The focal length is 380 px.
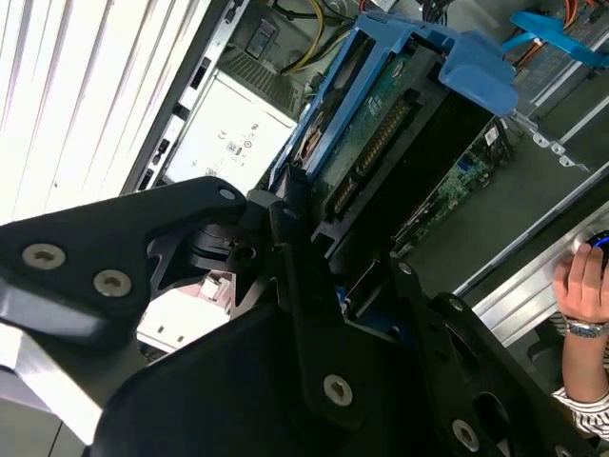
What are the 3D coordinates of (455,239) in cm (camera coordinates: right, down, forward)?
(18.8, 1.6, 46.4)

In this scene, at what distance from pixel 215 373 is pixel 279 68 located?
0.41m

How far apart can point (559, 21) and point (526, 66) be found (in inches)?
1.65

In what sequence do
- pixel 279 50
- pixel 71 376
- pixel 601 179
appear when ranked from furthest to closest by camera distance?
pixel 279 50, pixel 601 179, pixel 71 376

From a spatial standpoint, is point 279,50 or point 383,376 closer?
point 383,376

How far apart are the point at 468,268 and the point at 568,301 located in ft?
0.93

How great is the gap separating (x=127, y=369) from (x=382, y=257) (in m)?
0.09

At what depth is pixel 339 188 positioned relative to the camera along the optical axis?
12.5cm

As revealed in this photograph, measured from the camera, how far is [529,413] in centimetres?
8.4

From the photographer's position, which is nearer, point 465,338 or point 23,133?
point 465,338

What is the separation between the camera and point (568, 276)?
0.54m

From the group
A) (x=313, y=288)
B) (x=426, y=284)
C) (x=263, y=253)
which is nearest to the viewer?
(x=313, y=288)

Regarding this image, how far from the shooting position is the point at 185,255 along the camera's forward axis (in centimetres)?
10.4

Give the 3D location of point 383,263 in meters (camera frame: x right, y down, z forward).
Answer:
(0.027, 0.012, 0.126)

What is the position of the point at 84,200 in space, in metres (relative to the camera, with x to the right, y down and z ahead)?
(-0.324, -0.039, 0.555)

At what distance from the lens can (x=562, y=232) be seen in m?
0.34

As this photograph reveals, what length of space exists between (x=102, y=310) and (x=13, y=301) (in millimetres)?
14

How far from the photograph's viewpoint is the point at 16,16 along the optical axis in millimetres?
431

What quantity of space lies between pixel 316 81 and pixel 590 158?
0.28m

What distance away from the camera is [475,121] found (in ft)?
0.35

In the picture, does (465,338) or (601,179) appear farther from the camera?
(601,179)

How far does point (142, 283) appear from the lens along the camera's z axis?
0.07m

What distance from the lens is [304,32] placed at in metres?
0.42
